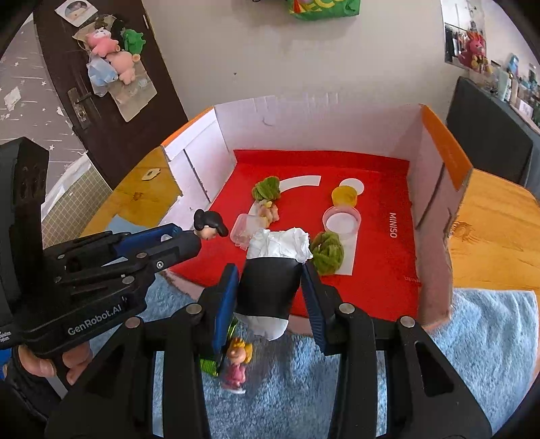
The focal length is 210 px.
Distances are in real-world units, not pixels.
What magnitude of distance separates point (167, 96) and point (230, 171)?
1364 millimetres

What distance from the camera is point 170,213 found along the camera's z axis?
0.22m

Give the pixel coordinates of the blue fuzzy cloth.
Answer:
[473, 338]

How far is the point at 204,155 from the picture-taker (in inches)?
10.29

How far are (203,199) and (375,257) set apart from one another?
22.4cm

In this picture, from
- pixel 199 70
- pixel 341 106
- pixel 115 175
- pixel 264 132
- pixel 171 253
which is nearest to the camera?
pixel 171 253

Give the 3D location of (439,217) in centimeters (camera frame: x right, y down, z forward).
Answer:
(14.4, 0.1, 13.2)

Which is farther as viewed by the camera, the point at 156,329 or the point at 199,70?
the point at 199,70

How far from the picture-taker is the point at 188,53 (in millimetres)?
981

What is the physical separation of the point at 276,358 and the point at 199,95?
1.55 metres

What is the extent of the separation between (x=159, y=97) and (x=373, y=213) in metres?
1.52

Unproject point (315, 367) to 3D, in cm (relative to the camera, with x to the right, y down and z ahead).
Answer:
(3.6, 11.8, 12.9)

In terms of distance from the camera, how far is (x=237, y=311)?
10.4 centimetres

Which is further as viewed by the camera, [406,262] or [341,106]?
[341,106]

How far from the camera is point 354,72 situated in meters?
0.83

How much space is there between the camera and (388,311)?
0.449 feet

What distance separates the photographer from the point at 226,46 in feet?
2.97

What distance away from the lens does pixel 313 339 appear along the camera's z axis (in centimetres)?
14.3
